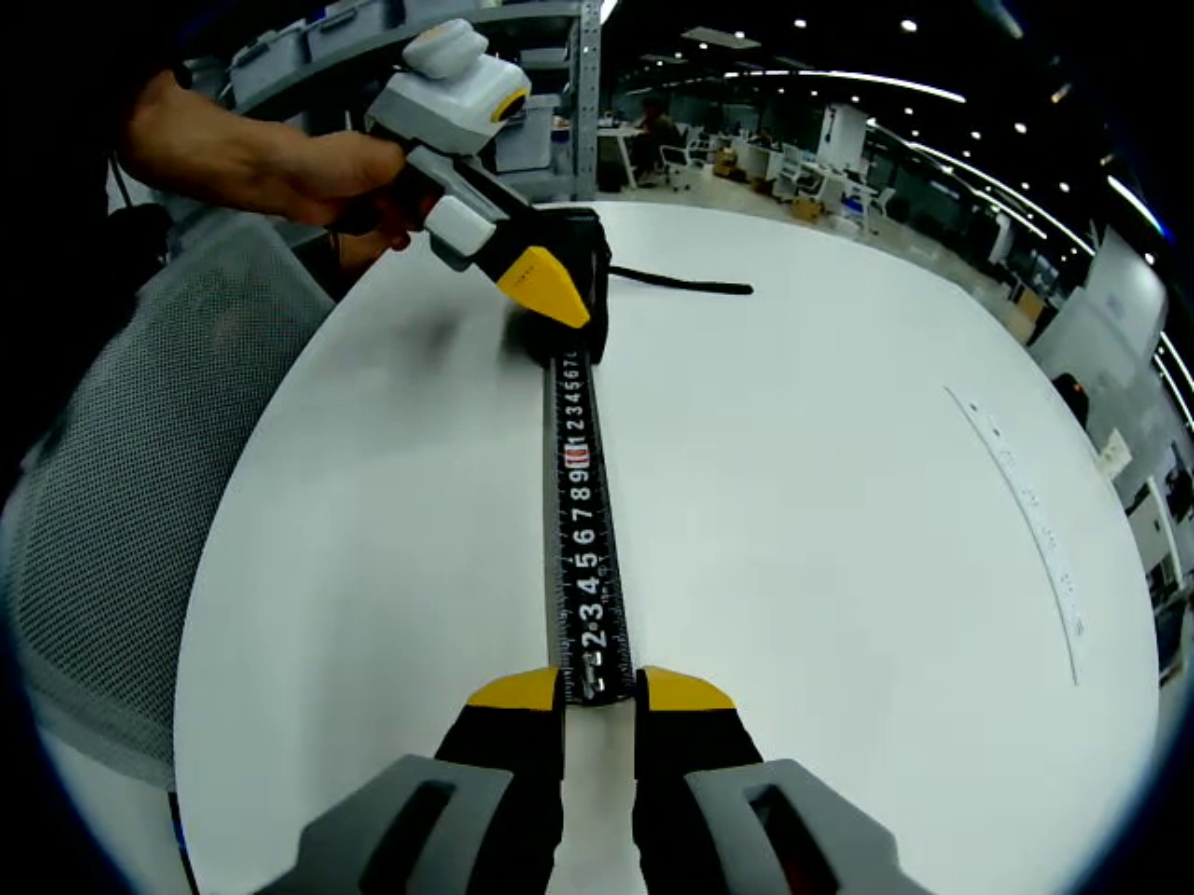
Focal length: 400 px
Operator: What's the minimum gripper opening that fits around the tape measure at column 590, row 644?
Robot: Approx. 2.6 cm.
